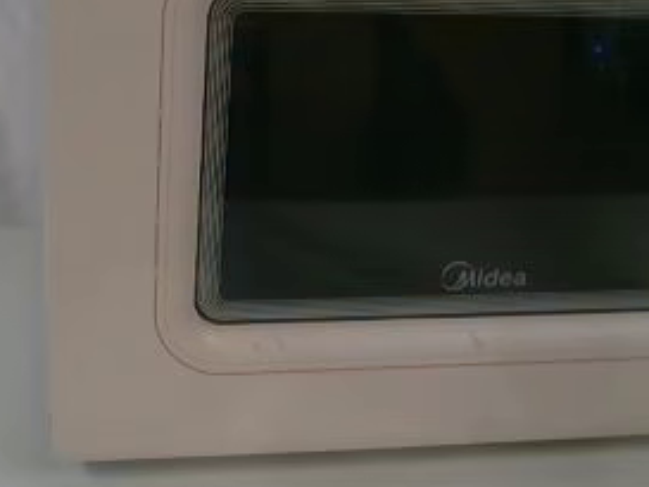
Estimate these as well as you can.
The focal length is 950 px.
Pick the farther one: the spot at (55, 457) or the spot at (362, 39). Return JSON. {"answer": "spot at (55, 457)"}
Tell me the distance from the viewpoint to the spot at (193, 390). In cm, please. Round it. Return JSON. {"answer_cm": 36}
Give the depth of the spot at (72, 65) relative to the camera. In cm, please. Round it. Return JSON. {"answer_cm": 29}
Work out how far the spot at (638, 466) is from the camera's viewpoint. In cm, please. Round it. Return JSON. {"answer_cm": 42}
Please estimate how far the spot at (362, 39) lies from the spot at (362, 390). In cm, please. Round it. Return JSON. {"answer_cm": 14}
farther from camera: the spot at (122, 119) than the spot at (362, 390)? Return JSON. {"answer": false}
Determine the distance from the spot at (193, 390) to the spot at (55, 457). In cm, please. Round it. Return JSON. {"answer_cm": 8}
